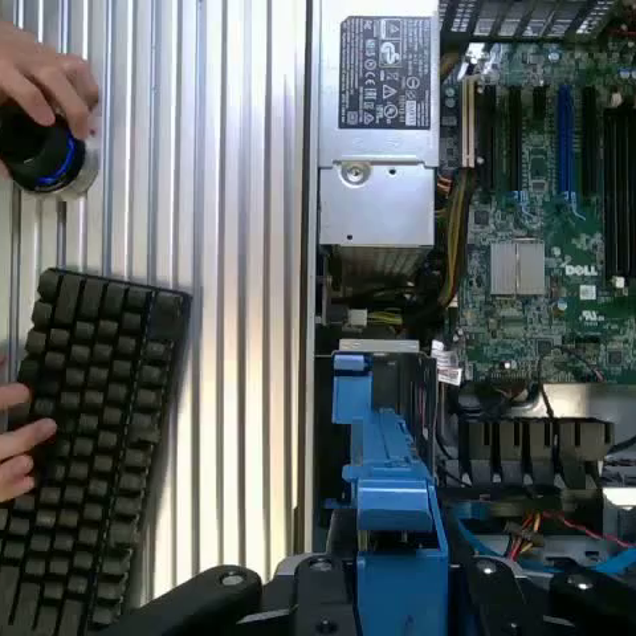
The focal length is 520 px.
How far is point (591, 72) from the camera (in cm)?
42.6
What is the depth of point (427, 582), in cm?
10.2
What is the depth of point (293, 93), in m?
0.453
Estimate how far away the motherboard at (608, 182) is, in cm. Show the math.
Real size ~ 28.9 cm
Edges: (608, 31), (608, 380)
Size in the image = 380 - 31 = 349 px
Distance = focal length * real size / size in the image = 520 * 28.9 / 349 = 43.1 cm
